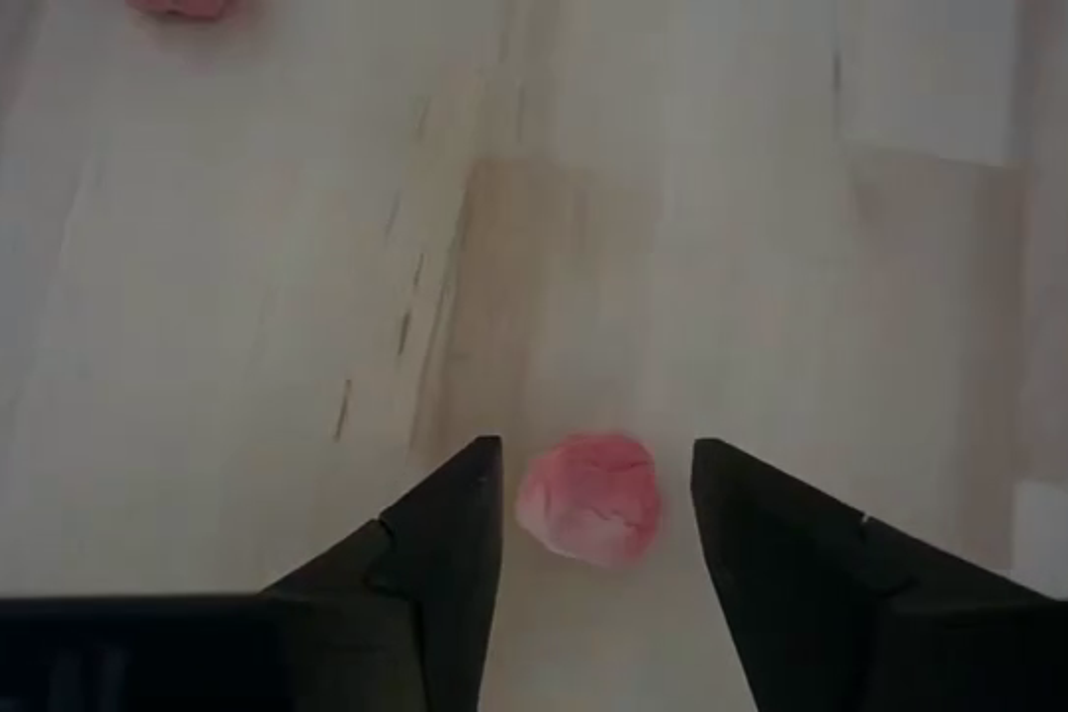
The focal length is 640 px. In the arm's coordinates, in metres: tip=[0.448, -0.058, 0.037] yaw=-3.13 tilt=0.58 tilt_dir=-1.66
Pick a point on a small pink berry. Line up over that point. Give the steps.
Small pink berry: pixel (588, 501)
Going straight down, the gripper lands at: (582, 480)
Gap right in the image: about 0.001 m
Gap up in the image: about -0.004 m
Image right, in the arm's axes = (cos(yaw), sin(yaw)) = (cos(-3.13), sin(-3.13)) = (-1.000, -0.012)
Image up, in the arm's axes = (-sin(yaw), cos(yaw)) = (0.012, -1.000)
Move = gap right * image right + gap up * image up = 0.001 * (-1.000, -0.012) + (-0.004) * (0.012, -1.000) = (-0.001, 0.004) m
Target = tip + move = (0.448, -0.058) + (-0.001, 0.004) = (0.447, -0.054) m
Length of the move = sqrt((-0.001)^2 + 0.004^2) = 0.004 m
Lined up before the move (within 0.02 m)? 0.004 < 0.02, so yes
